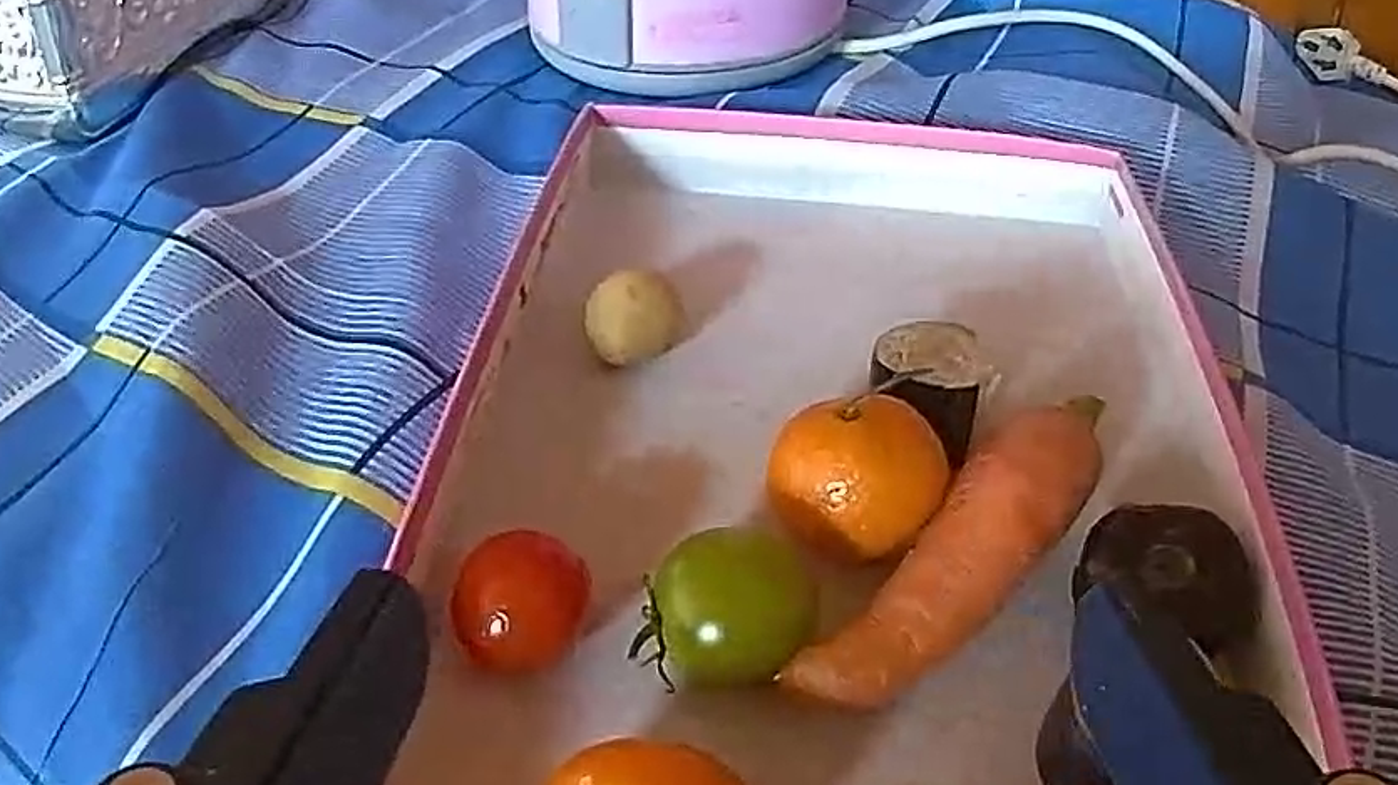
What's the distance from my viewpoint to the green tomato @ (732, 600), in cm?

Approx. 19.2 centimeters

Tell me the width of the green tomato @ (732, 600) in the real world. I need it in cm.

Approx. 3.4 centimeters

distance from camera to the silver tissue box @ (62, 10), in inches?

Approx. 14.1 inches

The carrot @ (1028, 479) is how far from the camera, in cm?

Approx. 22.2 centimeters

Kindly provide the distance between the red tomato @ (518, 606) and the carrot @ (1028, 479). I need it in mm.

Approx. 114 millimeters

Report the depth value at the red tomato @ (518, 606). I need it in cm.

Approx. 19.6 centimeters

